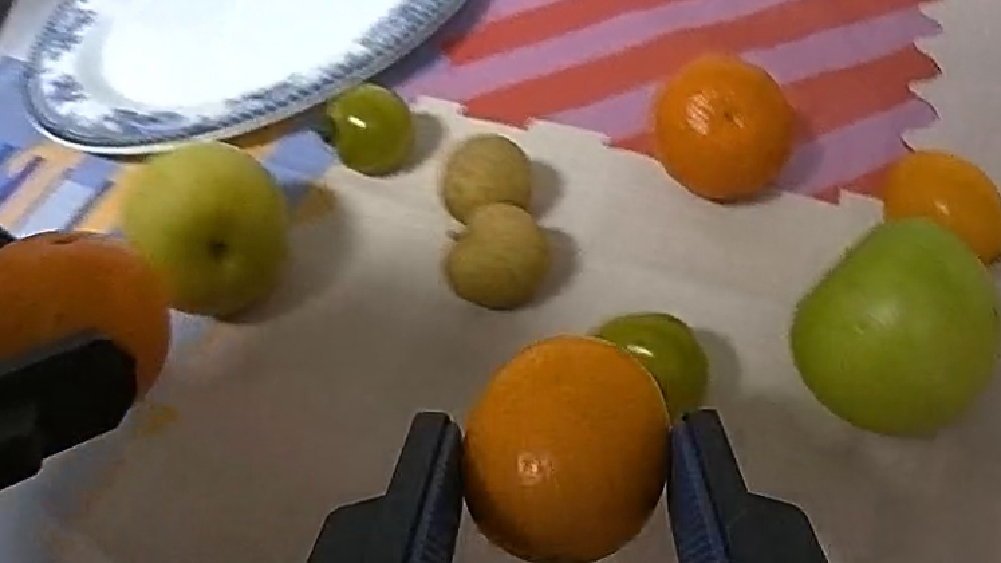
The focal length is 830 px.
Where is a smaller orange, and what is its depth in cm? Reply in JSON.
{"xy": [566, 449], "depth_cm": 10.9}
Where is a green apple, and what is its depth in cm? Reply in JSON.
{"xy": [897, 343], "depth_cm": 16.0}
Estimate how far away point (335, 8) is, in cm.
33.3
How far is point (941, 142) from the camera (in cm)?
25.4
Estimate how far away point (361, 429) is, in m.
0.200
